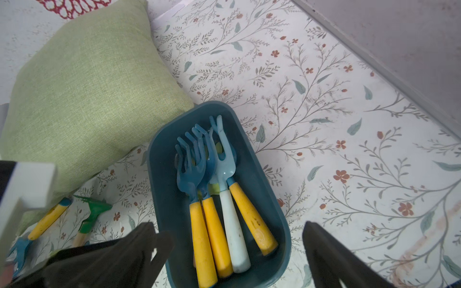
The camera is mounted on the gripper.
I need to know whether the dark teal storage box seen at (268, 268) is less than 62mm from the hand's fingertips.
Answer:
no
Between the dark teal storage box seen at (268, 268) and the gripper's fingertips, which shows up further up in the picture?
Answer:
the gripper's fingertips
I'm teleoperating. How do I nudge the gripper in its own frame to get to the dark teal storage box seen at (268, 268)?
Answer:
48mm to the right, 133mm down, 50mm forward
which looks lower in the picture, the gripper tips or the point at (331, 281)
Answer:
the point at (331, 281)
